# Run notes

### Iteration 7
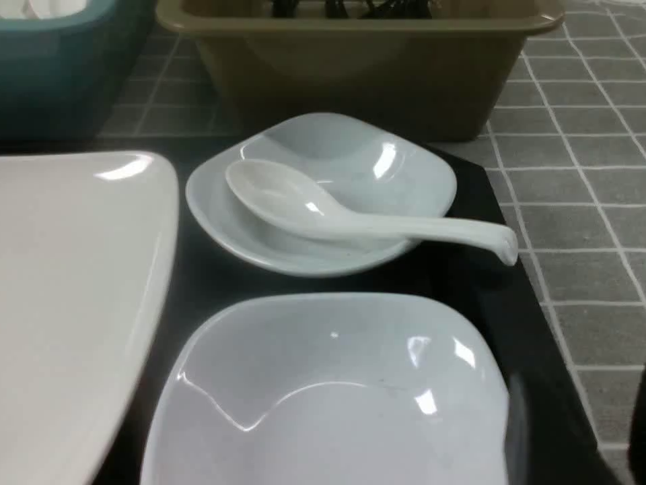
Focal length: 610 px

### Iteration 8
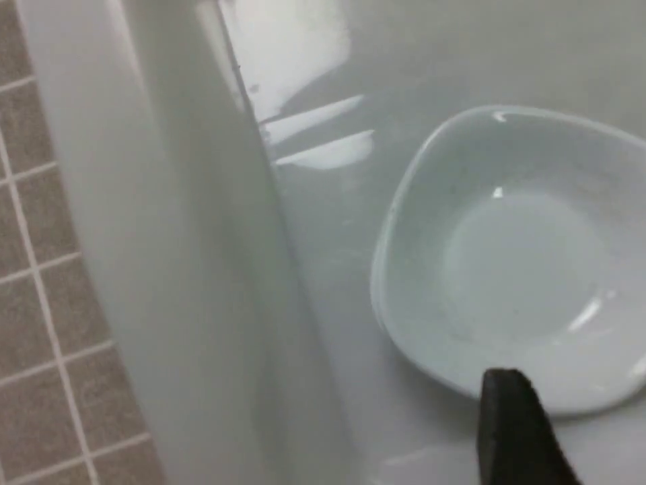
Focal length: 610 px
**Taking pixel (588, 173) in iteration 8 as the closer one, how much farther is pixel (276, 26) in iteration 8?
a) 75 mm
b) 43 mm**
b

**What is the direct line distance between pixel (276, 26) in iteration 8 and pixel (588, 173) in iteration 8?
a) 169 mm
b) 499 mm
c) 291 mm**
a

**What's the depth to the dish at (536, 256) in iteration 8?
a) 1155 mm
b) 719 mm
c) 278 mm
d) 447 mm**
c

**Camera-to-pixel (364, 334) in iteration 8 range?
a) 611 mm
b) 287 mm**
b

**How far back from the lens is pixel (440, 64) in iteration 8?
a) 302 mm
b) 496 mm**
a

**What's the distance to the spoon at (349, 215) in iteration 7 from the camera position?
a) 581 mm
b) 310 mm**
b

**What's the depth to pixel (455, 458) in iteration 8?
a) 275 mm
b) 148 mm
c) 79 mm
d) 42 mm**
a

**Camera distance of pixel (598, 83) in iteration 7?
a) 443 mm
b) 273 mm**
a

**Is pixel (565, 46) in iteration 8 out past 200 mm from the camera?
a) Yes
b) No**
a

